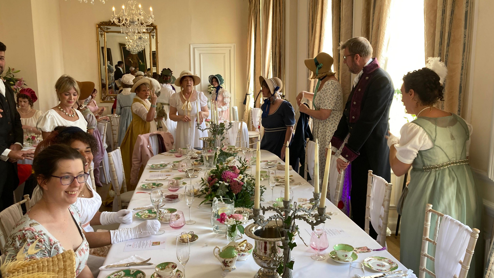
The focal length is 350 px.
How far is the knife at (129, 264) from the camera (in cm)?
156.1
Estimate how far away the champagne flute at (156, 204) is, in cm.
205.9
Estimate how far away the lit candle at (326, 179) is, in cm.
122.9
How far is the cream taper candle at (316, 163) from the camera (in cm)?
126.5
